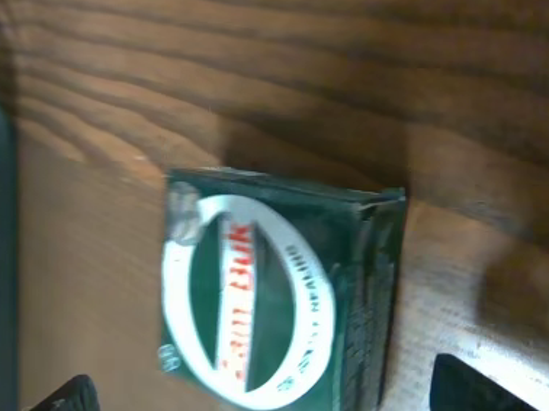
The vertical direction in the image that takes the gripper toward the small green box at (281, 259) is up.
Best lateral move for the gripper to clear the round white logo at (304, 365): left.
The way the round white logo at (304, 365) must go, vertically in the frame, to land at the small green box at (281, 259) is up.
